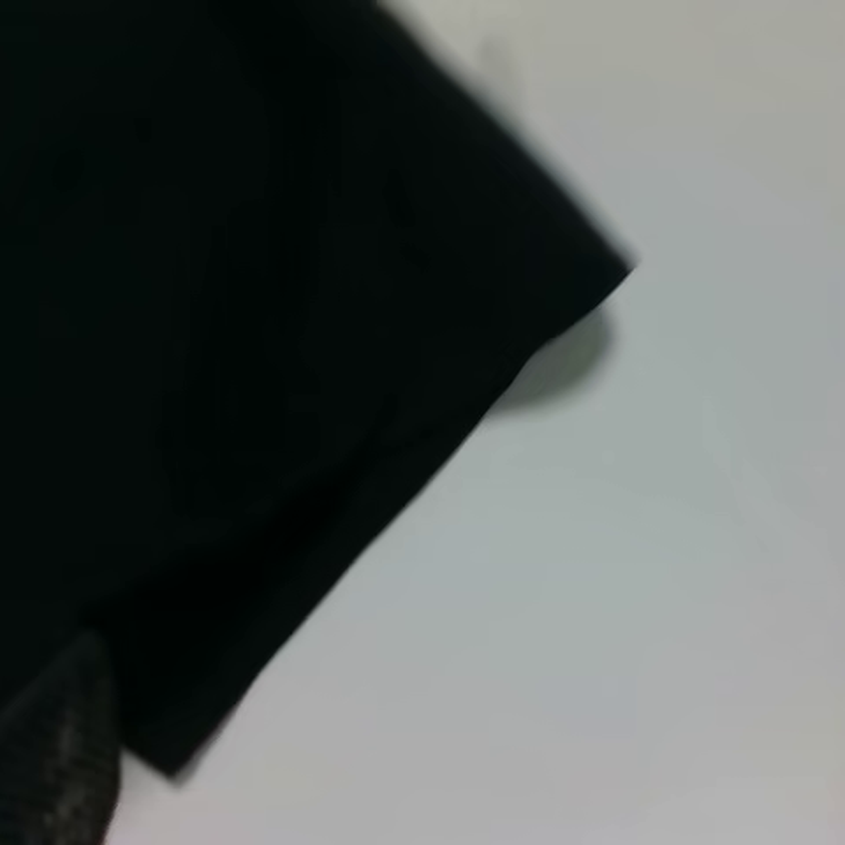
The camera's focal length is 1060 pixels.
> Going 8 cm along the direction the fingers point: short of the cloth seen at column 245, row 264 still? Reply YES or NO.
YES
> Does the cloth seen at column 245, row 264 appear on the left or right relative to the tool tip?
Compared with the jaws, the cloth seen at column 245, row 264 is off to the left.
> vertical offset of the cloth seen at column 245, row 264 from the tool axis in the end effector's frame, in cm?
The up/down offset of the cloth seen at column 245, row 264 from the tool axis, in the end effector's frame, is 0.4 cm up.
